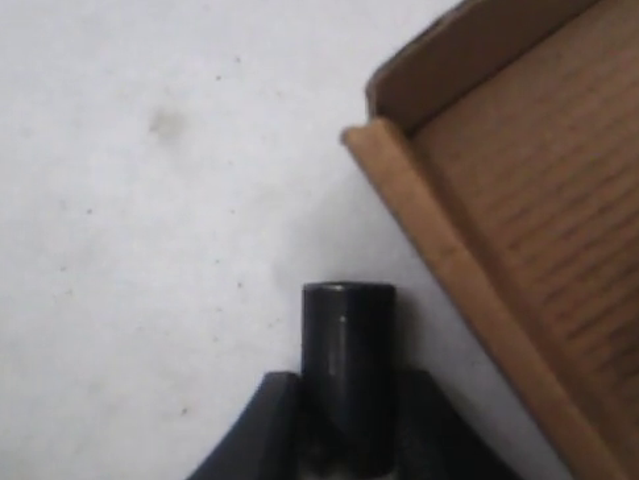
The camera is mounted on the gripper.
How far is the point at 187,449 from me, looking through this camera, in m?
0.128 meters, roughly.
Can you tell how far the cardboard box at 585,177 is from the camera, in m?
The cardboard box at 585,177 sits about 0.122 meters away.
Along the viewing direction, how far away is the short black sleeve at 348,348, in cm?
Approximately 11.1 centimeters.
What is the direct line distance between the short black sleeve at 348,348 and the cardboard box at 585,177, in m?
Around 0.056 meters.
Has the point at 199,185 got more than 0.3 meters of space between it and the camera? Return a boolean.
False
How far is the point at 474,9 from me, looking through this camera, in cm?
I'd estimate 8.9 centimeters.
